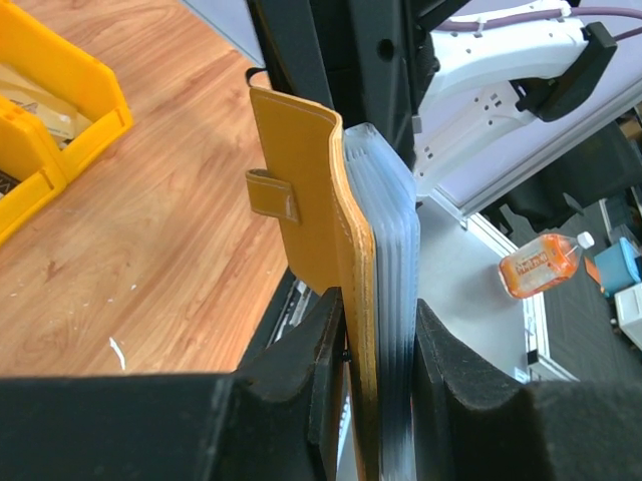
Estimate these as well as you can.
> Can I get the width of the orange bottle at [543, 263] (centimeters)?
10.3 centimeters
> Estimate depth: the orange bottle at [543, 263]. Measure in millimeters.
894 millimeters
